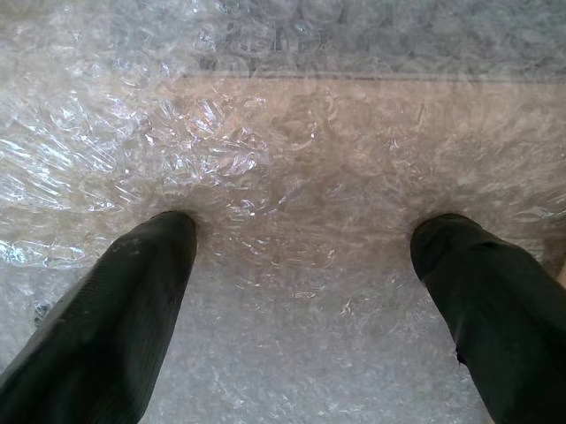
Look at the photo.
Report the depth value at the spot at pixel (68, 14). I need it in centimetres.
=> 7.9 centimetres
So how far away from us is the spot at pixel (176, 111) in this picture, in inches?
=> 3.4 inches
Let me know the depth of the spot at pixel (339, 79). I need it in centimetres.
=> 8.0 centimetres
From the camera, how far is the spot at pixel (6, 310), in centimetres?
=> 12.0 centimetres
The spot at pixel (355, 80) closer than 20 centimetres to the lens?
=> yes
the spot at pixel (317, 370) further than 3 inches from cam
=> yes
